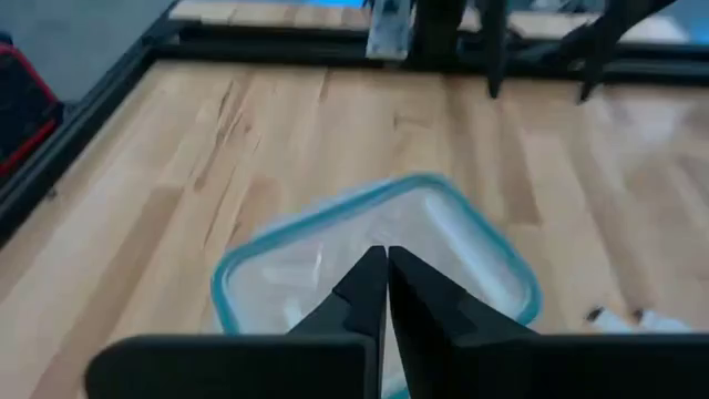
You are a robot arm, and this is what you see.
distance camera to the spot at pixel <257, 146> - 374 millimeters
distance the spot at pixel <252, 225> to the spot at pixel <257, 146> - 102 millimeters
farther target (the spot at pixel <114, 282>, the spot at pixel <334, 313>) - the spot at pixel <114, 282>
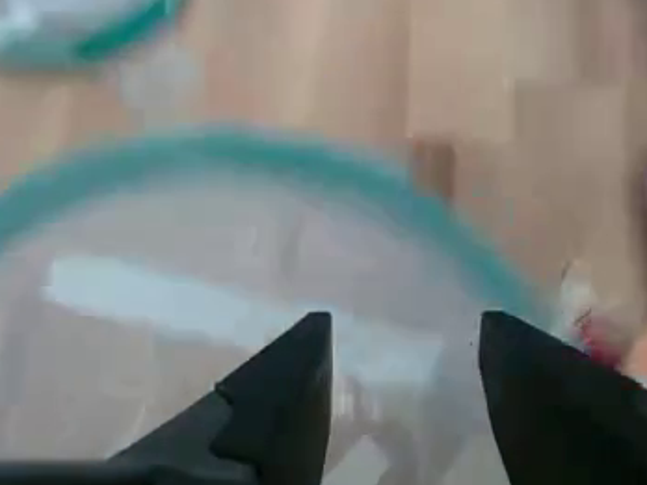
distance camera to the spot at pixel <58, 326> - 233 millimeters
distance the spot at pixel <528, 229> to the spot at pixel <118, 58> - 197 millimeters
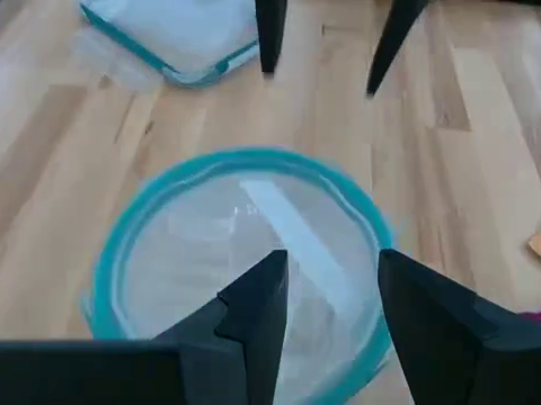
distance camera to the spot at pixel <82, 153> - 277 millimeters
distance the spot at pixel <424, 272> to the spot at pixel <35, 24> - 427 millimeters
